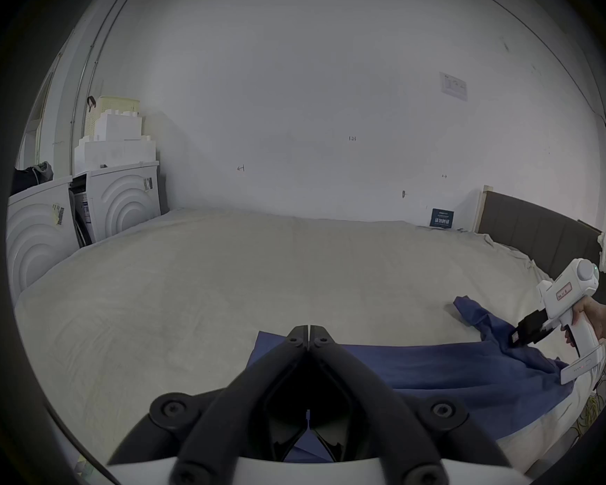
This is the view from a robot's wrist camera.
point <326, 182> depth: 107.8 cm
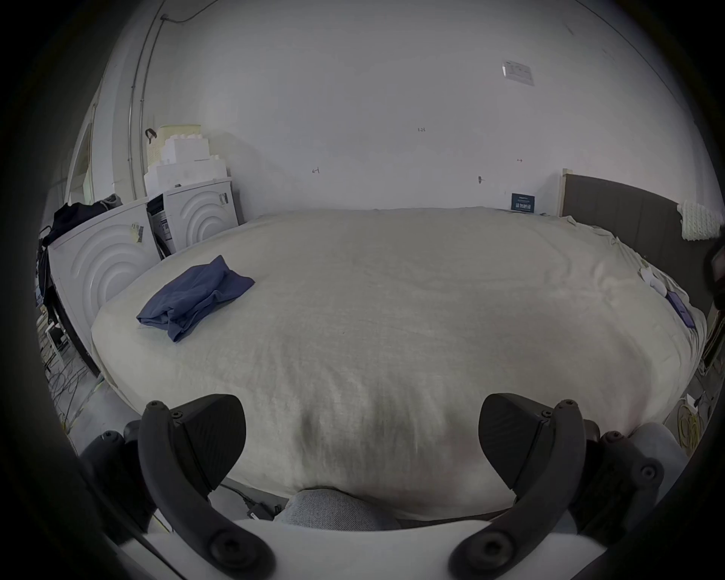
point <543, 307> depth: 26.0 cm
